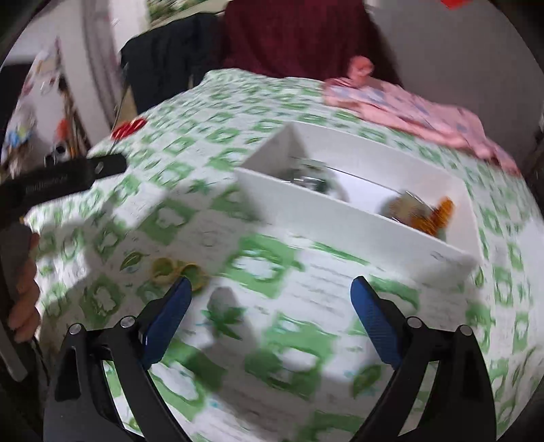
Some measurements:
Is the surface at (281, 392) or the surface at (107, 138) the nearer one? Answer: surface at (281, 392)
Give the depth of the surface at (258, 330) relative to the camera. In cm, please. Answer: 11.1
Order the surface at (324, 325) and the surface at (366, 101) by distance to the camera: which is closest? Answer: surface at (324, 325)
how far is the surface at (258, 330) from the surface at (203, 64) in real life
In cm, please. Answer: 88.5
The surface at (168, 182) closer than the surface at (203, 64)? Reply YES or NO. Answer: YES
